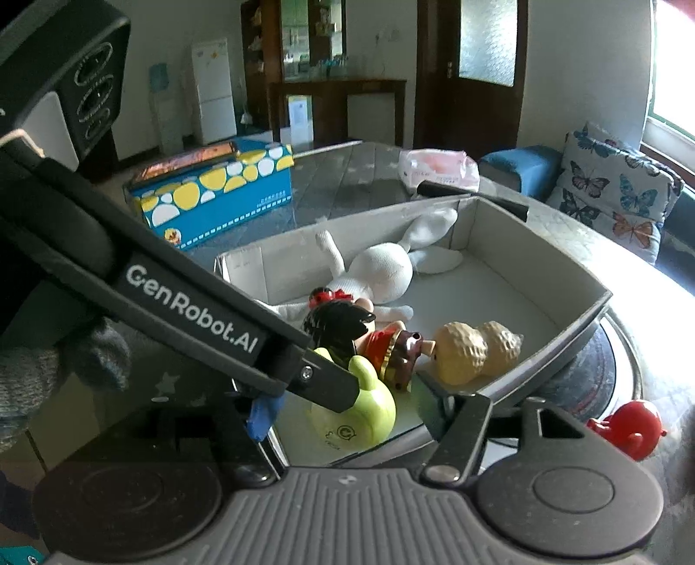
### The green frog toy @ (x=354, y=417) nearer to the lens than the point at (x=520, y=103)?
yes

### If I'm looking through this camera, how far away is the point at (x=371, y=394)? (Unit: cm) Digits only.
16.7

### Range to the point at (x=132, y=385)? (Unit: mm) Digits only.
226

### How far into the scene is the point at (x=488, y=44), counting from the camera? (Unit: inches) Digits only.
64.8

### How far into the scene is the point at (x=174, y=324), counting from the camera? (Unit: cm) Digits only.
6.1

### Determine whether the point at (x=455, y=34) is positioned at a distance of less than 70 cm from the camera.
no

